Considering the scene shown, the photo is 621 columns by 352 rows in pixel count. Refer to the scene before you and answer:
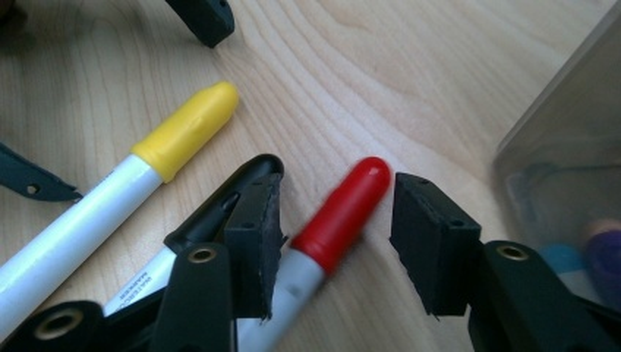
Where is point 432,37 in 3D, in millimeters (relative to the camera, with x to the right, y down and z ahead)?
(68, -77, 174)

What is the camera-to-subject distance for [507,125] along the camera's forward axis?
0.15 meters

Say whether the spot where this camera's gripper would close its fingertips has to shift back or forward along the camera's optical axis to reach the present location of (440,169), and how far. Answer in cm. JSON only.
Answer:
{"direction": "forward", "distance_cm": 2.2}

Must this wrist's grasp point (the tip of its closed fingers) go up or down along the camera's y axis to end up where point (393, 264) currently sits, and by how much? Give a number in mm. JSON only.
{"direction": "down", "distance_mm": 23}

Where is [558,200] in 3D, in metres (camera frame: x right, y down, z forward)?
(0.078, 0.007, 0.098)

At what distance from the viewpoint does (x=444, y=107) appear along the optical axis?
0.15m

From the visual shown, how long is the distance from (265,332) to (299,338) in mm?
15

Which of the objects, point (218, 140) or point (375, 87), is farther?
point (375, 87)

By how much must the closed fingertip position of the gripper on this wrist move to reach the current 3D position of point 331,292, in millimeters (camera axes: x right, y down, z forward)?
(-1, 31, -5)

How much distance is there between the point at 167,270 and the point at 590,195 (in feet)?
0.38

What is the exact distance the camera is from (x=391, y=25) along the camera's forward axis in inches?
6.95

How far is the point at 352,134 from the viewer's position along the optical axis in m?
0.14

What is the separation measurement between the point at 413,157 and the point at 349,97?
41 mm

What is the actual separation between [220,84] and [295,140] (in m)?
0.04

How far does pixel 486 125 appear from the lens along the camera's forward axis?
0.483 feet

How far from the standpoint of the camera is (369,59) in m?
0.16

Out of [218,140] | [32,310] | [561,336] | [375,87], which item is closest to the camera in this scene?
[561,336]

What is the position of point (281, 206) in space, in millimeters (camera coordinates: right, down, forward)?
(-10, 11, 120)

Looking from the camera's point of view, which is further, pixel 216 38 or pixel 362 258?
pixel 216 38

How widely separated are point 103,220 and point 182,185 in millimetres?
29

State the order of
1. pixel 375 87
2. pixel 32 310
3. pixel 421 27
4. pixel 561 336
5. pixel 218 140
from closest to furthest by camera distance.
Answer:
1. pixel 561 336
2. pixel 32 310
3. pixel 218 140
4. pixel 375 87
5. pixel 421 27

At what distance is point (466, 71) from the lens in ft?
0.54

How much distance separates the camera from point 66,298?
100mm

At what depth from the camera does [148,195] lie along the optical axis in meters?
0.11

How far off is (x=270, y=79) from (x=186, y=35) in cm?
5.1

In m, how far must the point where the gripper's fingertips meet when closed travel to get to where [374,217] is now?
0.02

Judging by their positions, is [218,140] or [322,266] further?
[218,140]
